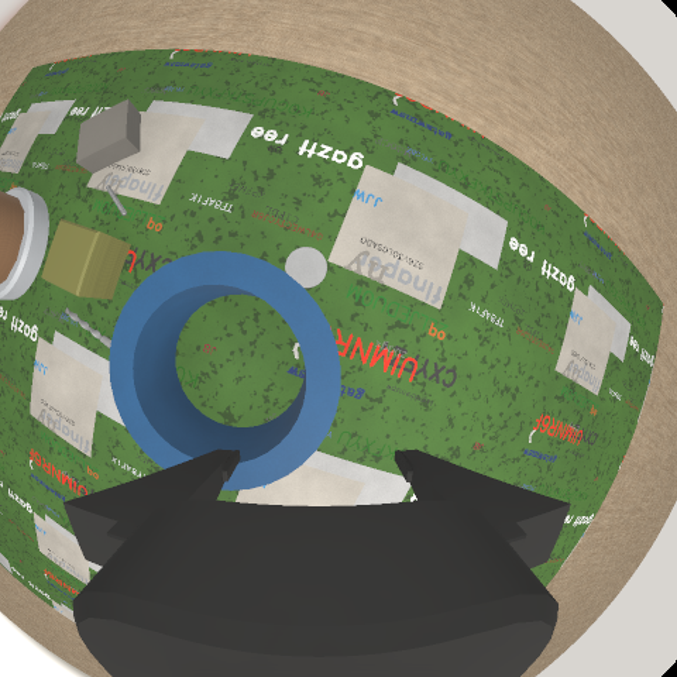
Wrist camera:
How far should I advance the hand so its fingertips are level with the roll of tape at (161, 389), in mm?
Around 24 mm

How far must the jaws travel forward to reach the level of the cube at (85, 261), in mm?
Around 9 mm

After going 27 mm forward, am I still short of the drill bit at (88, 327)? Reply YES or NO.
YES

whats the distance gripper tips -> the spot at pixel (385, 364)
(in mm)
Around 72 mm

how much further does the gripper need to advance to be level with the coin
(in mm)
Around 49 mm

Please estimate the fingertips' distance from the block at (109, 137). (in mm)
Around 221 mm

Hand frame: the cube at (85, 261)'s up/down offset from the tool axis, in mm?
Up: 88 mm

